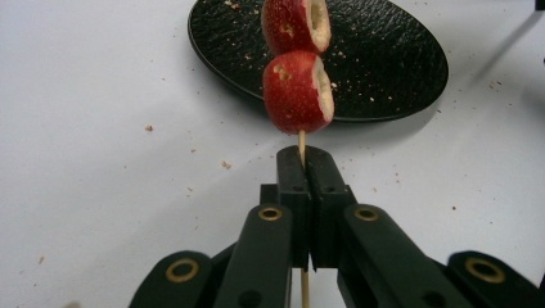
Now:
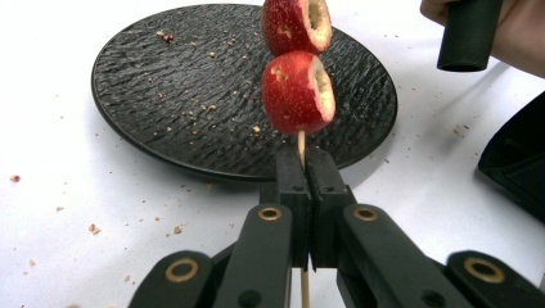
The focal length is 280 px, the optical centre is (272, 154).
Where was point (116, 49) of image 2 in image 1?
[199, 17]
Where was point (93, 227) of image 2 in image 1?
[224, 164]
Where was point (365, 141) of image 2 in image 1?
[428, 92]
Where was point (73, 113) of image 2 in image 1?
[171, 75]
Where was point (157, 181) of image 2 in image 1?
[261, 129]
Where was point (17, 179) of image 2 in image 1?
[150, 128]
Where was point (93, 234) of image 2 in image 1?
[226, 168]
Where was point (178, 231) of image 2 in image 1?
hidden
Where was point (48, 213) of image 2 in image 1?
[185, 154]
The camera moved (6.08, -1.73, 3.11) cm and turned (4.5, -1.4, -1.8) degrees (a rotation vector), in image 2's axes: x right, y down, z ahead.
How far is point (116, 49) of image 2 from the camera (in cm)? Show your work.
In image 1: (199, 17)
Lens distortion: small
With the camera's turn undone = (199, 17) rotated by (-4.5, 1.4, 1.8) degrees = (212, 42)
Disparity in x = 212 - 116 = 96 px
Pixels from centre = 212 - 272 = -60 px
Depth = (focal length * move right - pixels from centre * move ahead) / disparity = (280 * 6.08 - (-60) * 3.11) / 96 = (1702.4 - (-186.6)) / 96 = 1889 / 96 = 19.7 cm
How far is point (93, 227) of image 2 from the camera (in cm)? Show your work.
In image 1: (224, 164)
Lens distortion: small
With the camera's turn undone = (224, 164) rotated by (-4.5, 1.4, 1.8) degrees = (230, 185)
Disparity in x = 230 - 93 = 137 px
Pixels from centre = 230 - 272 = -42 px
Depth = (focal length * move right - pixels from centre * move ahead) / disparity = (280 * 6.08 - (-42) * 3.11) / 137 = (1702.4 - (-130.62)) / 137 = 1833.02 / 137 = 13.4 cm
